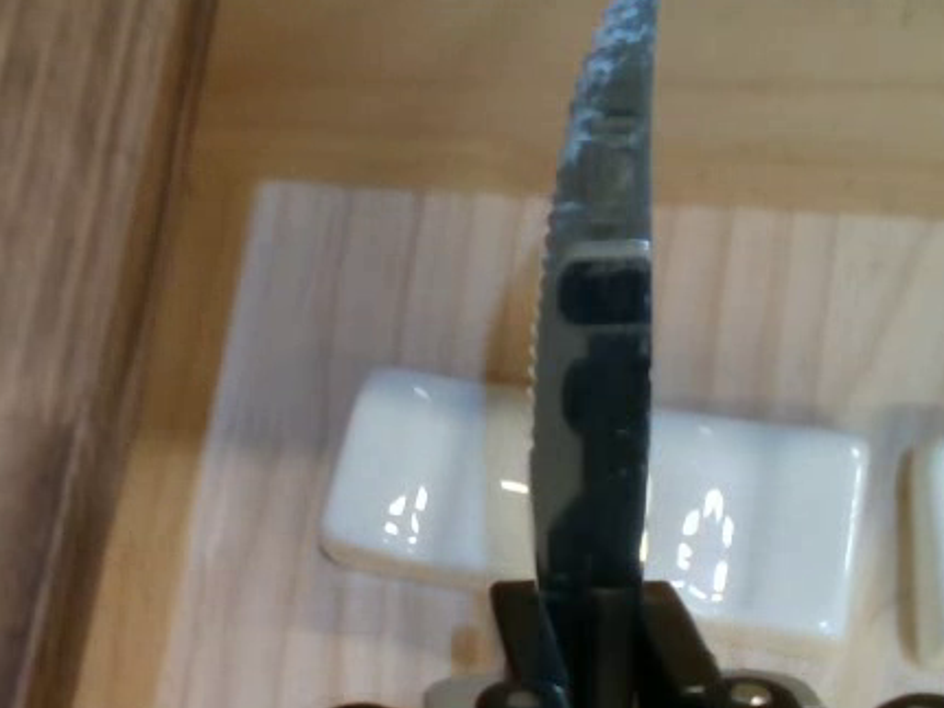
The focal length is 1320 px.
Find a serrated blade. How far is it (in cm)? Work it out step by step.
Position in the image: (592, 347)
Edge pixels: (543, 268), (649, 270)
Size in the image = sqrt((649 - 543)**2 + (270 - 268)**2) = 106 px
True size ~ 1.2 cm
Depth = focal length * true size / size in the image = 1320 * 1.2 / 106 = 14.9 cm
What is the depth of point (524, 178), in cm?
29.8
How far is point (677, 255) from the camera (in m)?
0.30
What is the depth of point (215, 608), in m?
0.30
